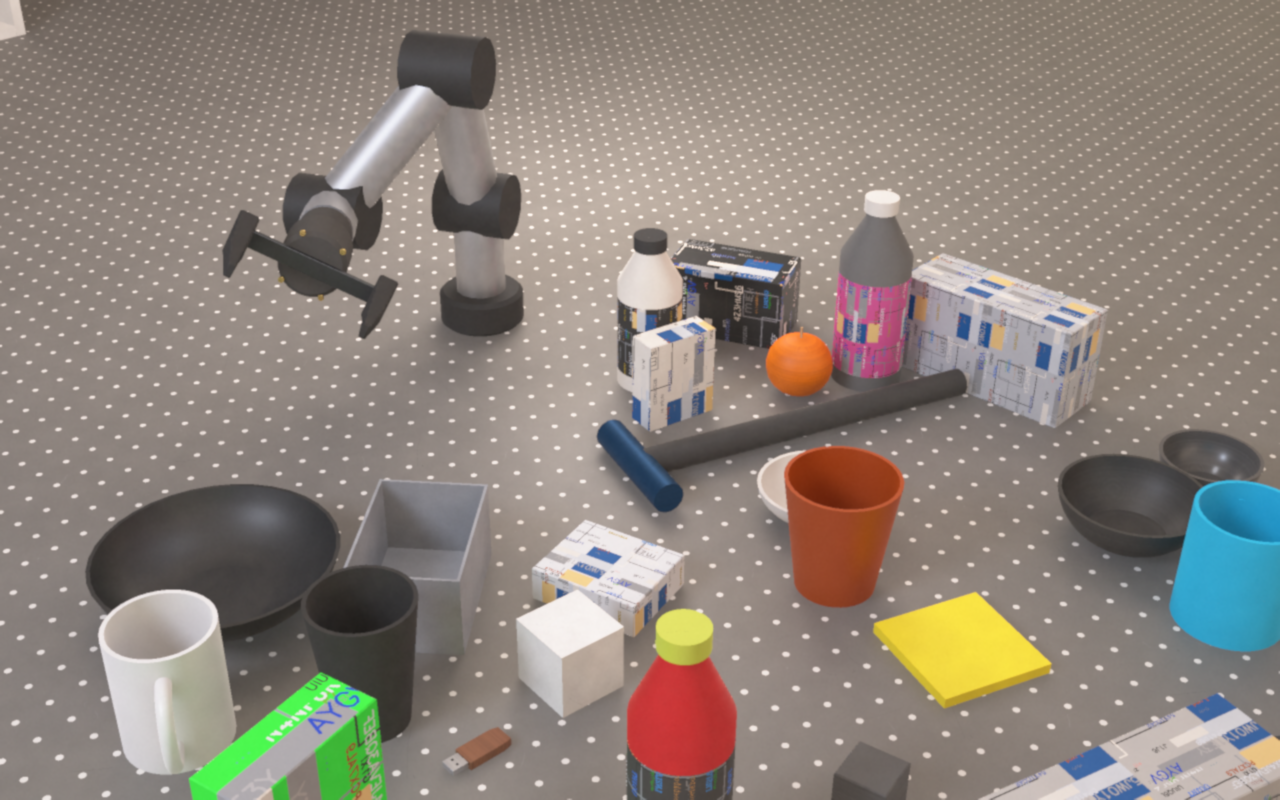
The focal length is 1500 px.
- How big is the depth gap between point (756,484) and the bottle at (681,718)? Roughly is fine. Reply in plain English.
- About 459 millimeters further away.
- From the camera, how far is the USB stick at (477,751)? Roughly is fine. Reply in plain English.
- It's about 965 millimeters away.
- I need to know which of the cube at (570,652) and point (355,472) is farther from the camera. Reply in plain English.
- It's point (355,472).
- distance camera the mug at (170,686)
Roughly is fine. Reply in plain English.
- Roughly 911 millimeters.
